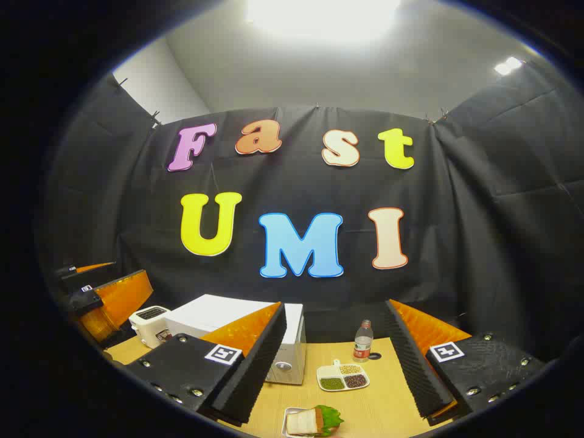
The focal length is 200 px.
Measured from the camera, the farther of point column 287, row 363 and point column 411, row 166 is point column 411, row 166.
Measured from the camera, the farther of point column 436, row 92 and point column 451, row 113 is point column 436, row 92.
Measured from the camera, point column 483, row 201 is 509 millimeters away.
The z-distance from the camera to point column 292, row 271 is 778 millimeters.
The distance between the lens and point column 354, row 180 is 826 millimeters.
